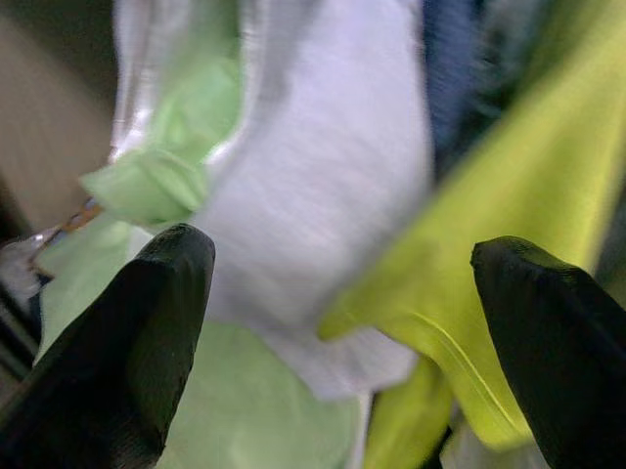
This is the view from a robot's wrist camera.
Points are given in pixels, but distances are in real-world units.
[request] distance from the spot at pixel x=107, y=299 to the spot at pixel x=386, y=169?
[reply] 10.6 cm
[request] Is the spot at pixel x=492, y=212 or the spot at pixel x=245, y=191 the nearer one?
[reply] the spot at pixel x=492, y=212
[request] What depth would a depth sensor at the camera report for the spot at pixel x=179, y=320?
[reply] 7.7 cm
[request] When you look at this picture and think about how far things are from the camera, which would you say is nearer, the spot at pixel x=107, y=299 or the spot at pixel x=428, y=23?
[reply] the spot at pixel x=107, y=299
